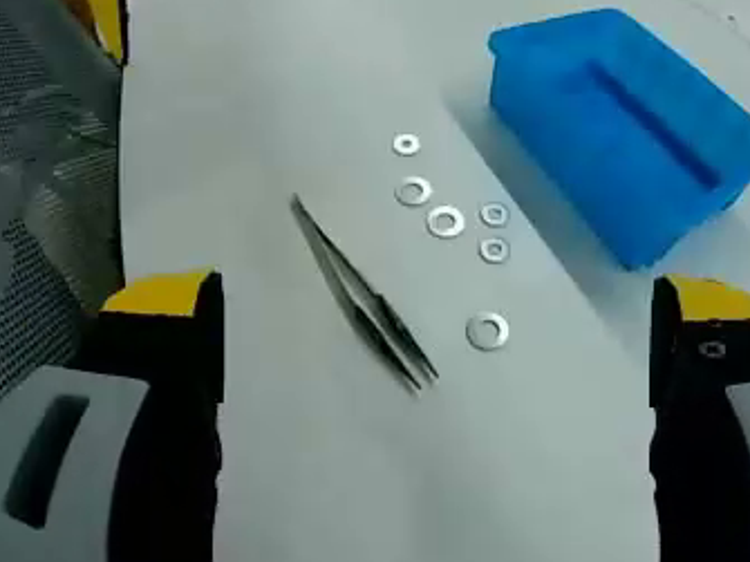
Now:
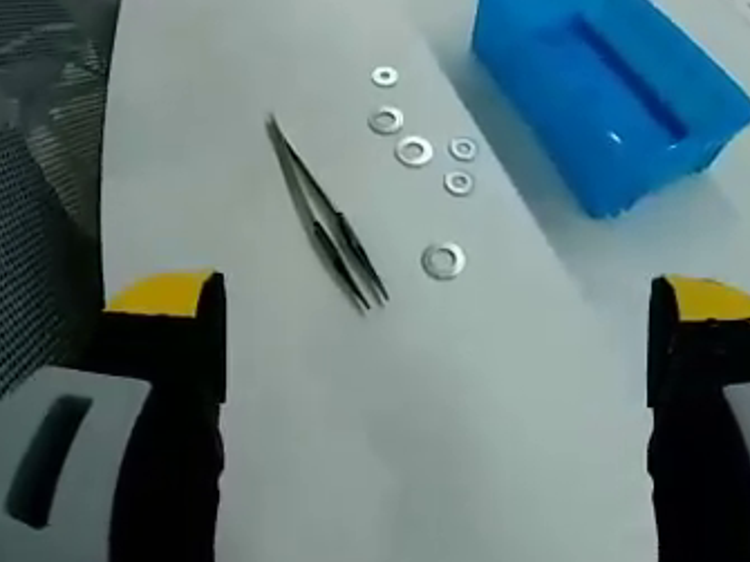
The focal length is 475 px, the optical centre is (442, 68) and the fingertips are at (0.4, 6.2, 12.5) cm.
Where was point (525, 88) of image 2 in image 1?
[548, 144]
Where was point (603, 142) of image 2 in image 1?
[631, 193]
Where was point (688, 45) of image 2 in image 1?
[706, 86]
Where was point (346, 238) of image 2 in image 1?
[389, 320]
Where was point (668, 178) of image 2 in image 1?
[697, 221]
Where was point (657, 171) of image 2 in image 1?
[687, 217]
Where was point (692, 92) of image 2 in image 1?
[714, 133]
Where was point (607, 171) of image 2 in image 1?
[639, 223]
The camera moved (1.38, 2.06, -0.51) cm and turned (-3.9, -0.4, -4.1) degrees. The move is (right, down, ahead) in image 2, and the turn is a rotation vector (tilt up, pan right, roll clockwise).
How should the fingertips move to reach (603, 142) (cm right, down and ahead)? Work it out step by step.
Same point in image 1: (631, 193)
Lens distortion: too large to triangulate
Depth by eye ≈ 21.9 cm
Right of the camera ≈ 7.8 cm
Down from the camera ≈ 3.6 cm
Offset = (right, down, depth) − fingertips = (7.8, 3.6, 21.9) − (0.4, 6.2, 12.5) = (7.4, -2.6, 9.4) cm
Would closing now pinch that exact spot? no
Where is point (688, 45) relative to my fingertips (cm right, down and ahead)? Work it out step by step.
Same point in image 1: (706, 86)
Lens distortion: too large to triangulate
Depth by eye ≈ 28.6 cm
Right of the camera ≈ 16.4 cm
Down from the camera ≈ -1.5 cm
Offset = (right, down, depth) − fingertips = (16.4, -1.5, 28.6) − (0.4, 6.2, 12.5) = (16.0, -7.7, 16.1) cm
Would closing now pinch that exact spot? no
